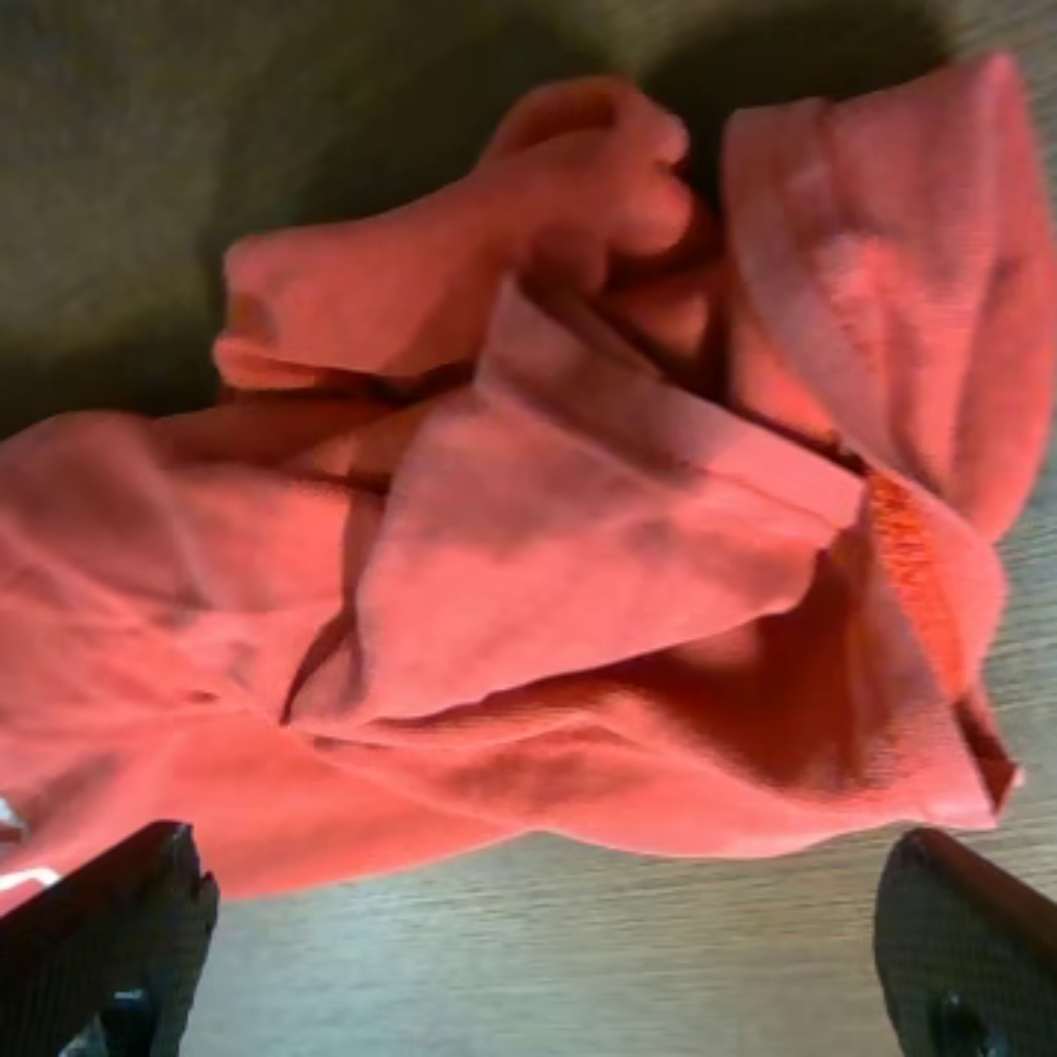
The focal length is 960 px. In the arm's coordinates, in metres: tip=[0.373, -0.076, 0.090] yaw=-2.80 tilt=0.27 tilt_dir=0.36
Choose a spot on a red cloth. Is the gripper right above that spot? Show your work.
Red cloth: pixel (544, 574)
Spot straight below the gripper: (654, 579)
Gap right in the picture ≈ -0.017 m
Gap up in the picture ≈ 0.000 m
Picture right, in the arm's axes = (cos(yaw), sin(yaw)) = (cos(-2.80), sin(-2.80)) = (-0.942, -0.335)
Picture up, in the arm's axes = (-sin(yaw), cos(yaw)) = (0.335, -0.942)
Move = gap right × picture right + gap up × picture up = -0.017 × (-0.942, -0.335) + 0.000 × (0.335, -0.942) = (0.016, 0.006) m
Goal = tip + move = (0.373, -0.076) + (0.016, 0.006) = (0.389, -0.070) m
Length of the move = √(0.016² + 0.006²) = 0.017 m
Lined up (within 0.02 m)? 0.017 < 0.02, so yes
